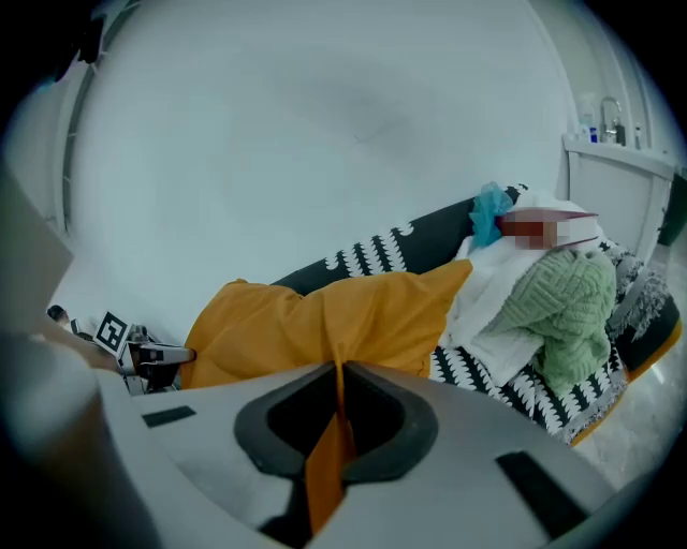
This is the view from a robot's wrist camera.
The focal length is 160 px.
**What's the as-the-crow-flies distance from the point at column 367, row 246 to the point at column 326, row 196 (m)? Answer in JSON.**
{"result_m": 0.203}

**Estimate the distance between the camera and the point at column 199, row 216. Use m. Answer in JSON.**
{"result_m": 0.505}

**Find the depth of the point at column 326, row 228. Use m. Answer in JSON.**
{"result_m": 0.534}

